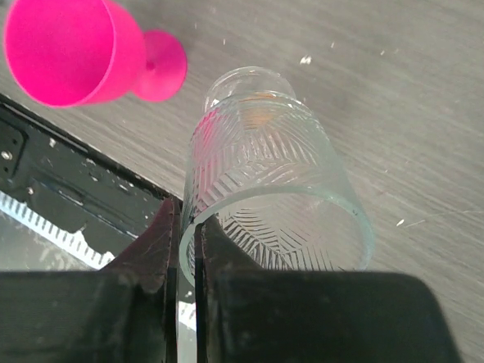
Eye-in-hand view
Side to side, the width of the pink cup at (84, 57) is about 8 cm.
